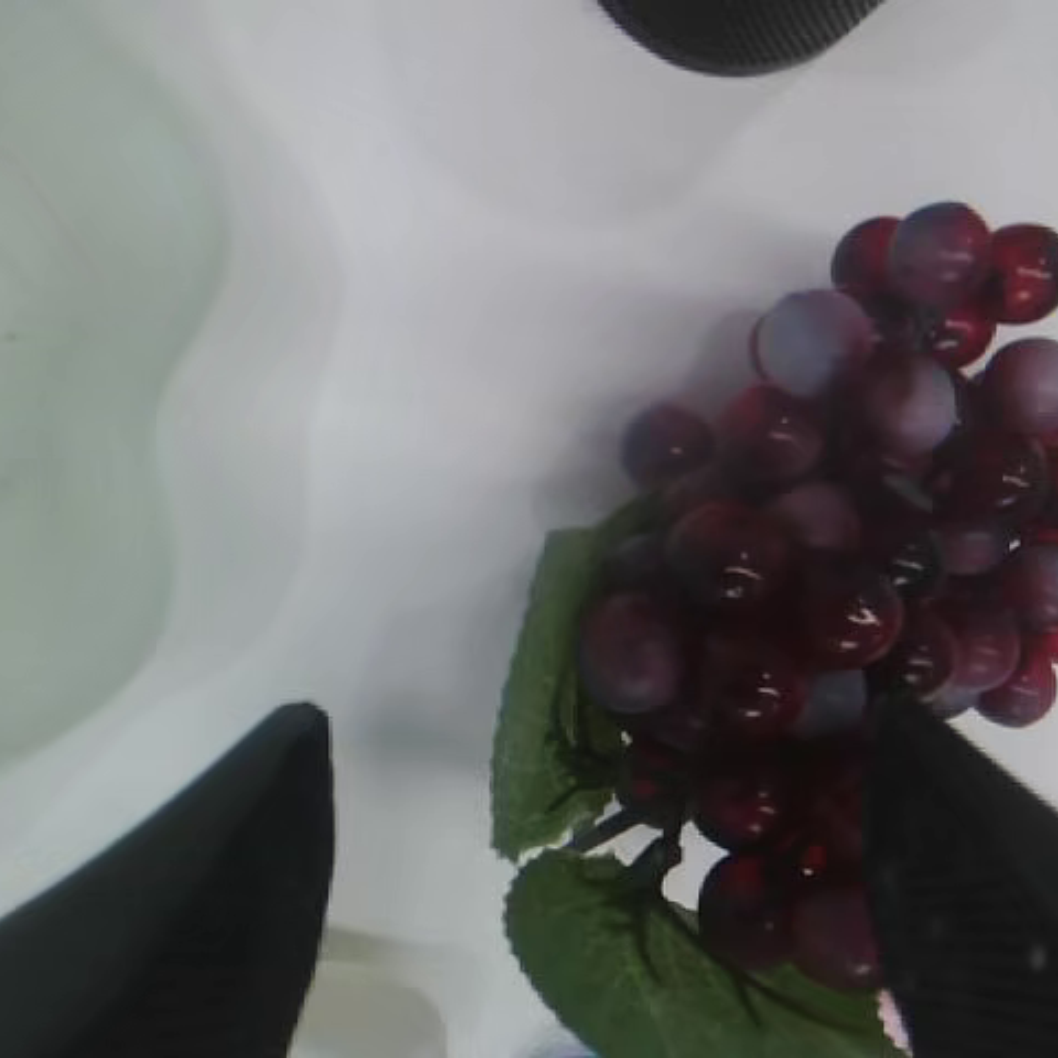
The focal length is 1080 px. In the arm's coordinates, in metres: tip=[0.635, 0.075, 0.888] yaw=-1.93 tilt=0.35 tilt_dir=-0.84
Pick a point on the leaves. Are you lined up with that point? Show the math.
Leaves: pixel (556, 772)
Going straight down, the gripper lands at: (539, 669)
Error right in the picture ≈ 0.004 m
Error up in the picture ≈ -0.019 m
Picture right, in the arm's axes = (cos(yaw), sin(yaw)) = (cos(-1.93), sin(-1.93)) = (-0.352, -0.936)
Picture up, in the arm's axes = (-sin(yaw), cos(yaw)) = (0.936, -0.352)
Move = error right · picture right + error up · picture up = 0.004 · (-0.352, -0.936) + (-0.019) · (0.936, -0.352) = (-0.019, 0.003) m
Goal = tip + move = (0.635, 0.075) + (-0.019, 0.003) = (0.616, 0.078) m
Distance to move = √((-0.019)² + 0.003²) = 0.019 m
Lined up (within 0.02 m)? 0.019 < 0.02, so yes
